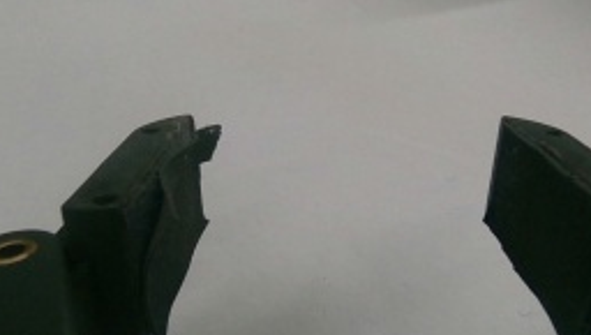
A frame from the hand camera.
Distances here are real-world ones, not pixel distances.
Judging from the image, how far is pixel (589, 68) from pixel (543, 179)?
Around 19.2 cm, point to point.

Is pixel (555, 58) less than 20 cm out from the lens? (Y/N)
N

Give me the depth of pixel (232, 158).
Around 18.2 cm.

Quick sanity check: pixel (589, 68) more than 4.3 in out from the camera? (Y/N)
Y

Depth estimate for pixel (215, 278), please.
14.9 cm.

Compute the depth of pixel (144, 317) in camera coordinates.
Maybe 8.1 cm.

